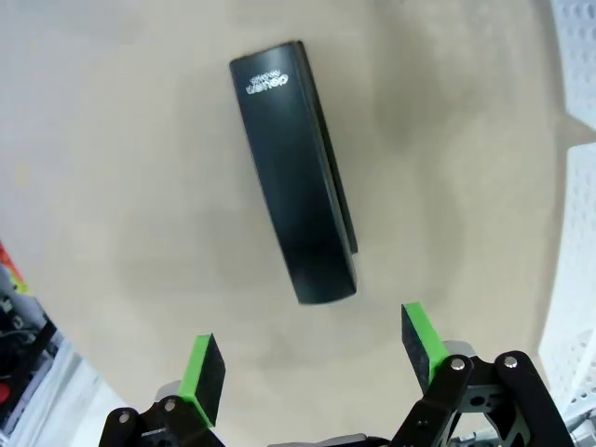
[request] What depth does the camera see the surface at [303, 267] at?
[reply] 5.6 inches
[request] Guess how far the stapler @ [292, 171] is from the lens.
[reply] 5.1 inches
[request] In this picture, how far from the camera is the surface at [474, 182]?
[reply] 6.8 inches
